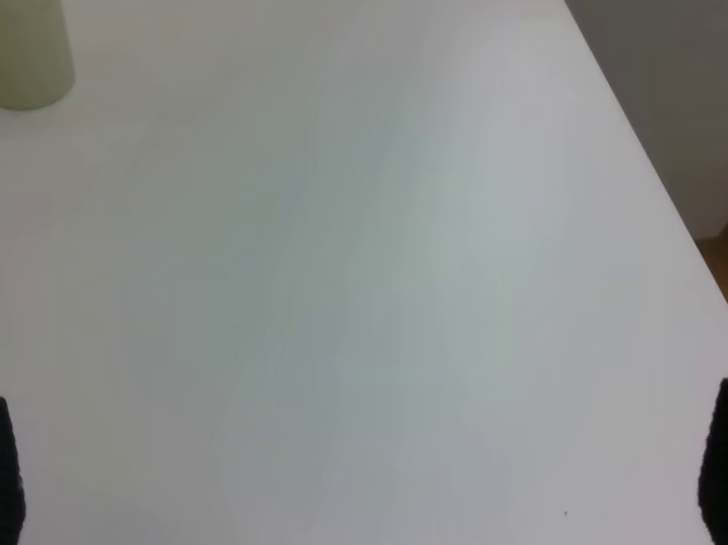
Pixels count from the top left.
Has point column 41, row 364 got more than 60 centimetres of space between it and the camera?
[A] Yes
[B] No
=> B
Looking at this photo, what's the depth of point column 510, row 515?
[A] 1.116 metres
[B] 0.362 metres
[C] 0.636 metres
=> B
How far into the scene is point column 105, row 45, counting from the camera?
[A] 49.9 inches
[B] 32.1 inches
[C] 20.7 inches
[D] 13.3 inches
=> C
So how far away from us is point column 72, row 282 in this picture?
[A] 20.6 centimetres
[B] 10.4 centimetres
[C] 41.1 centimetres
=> C
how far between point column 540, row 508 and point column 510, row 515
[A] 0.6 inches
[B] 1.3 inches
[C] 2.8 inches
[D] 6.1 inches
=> A
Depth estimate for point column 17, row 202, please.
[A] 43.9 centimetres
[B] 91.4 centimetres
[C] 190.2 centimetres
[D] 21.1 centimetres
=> A
